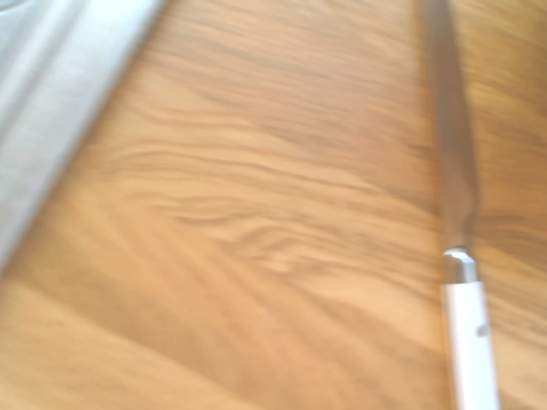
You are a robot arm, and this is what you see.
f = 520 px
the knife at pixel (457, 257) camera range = 213 millimetres.
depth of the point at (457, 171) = 216 millimetres.
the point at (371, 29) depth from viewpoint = 220 millimetres.
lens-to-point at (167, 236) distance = 213 millimetres.
